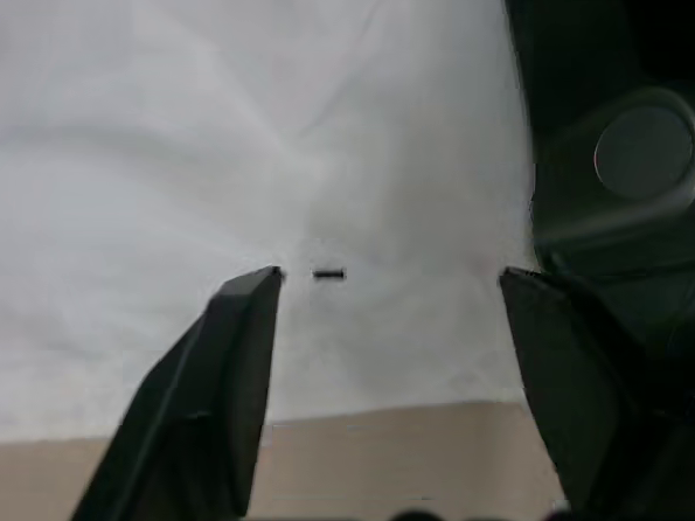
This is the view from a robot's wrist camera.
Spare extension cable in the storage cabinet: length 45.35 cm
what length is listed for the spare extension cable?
45.35 cm
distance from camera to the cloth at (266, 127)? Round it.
18 cm.
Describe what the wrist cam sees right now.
A white, slightly wrinkled sheet, possibly cloth or paper, covers most of a tan surface, with a small dark mark or piece near the middle. Two black gripper fingers reach in from the bottom, spread apart. A dark object with a round feature sits along the right edge.
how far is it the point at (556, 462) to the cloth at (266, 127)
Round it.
15 cm.
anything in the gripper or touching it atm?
Nothing visible between the fingers
